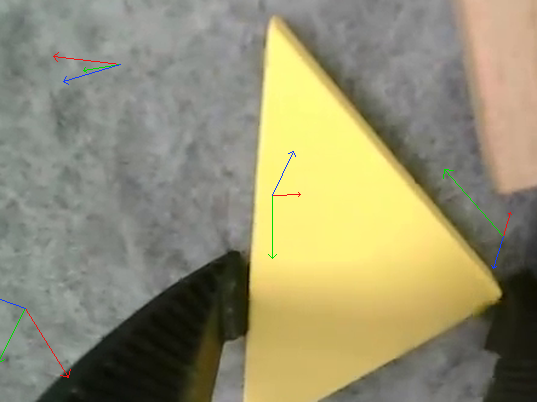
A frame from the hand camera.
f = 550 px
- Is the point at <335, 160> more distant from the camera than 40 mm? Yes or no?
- yes
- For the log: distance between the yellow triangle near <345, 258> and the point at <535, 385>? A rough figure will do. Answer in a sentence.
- The distance of the yellow triangle near <345, 258> from the point at <535, 385> is about 37 mm.
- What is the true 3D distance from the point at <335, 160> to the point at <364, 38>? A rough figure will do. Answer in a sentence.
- In the real scene, the point at <335, 160> and the point at <364, 38> are separated by 20 mm, point to point.
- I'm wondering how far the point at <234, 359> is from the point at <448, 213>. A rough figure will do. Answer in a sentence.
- Taking depth into account, the point at <448, 213> and the point at <234, 359> are 60 mm apart.
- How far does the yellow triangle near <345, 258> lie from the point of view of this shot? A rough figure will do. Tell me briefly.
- The yellow triangle near <345, 258> sits 102 mm from the camera.
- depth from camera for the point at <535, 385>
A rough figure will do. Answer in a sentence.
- The point at <535, 385> has a depth from the camera of 83 mm.
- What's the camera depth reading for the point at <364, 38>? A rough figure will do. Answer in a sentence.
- Measured from the camera, the point at <364, 38> is 87 mm away.
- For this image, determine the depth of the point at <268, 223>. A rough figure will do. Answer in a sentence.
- The point at <268, 223> lies at roughly 100 mm from the camera.
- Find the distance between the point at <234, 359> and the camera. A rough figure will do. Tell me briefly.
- The depth of the point at <234, 359> is 129 mm.
